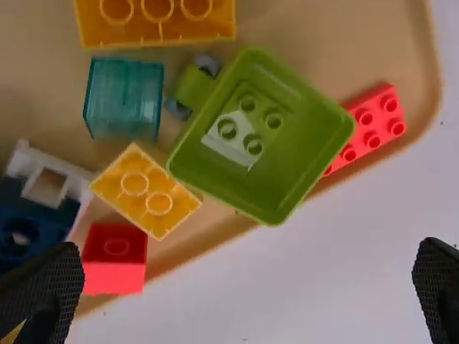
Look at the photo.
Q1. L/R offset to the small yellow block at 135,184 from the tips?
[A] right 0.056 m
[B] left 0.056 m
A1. [B] left 0.056 m

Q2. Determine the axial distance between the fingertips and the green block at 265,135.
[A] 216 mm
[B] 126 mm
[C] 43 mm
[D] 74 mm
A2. [D] 74 mm

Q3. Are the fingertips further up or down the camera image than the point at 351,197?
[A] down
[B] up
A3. [A] down

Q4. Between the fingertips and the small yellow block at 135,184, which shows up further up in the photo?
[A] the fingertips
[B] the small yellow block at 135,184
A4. [B] the small yellow block at 135,184

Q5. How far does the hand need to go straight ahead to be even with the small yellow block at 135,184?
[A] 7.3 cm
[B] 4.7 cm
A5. [A] 7.3 cm

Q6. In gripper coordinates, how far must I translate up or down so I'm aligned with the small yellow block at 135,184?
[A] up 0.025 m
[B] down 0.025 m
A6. [B] down 0.025 m

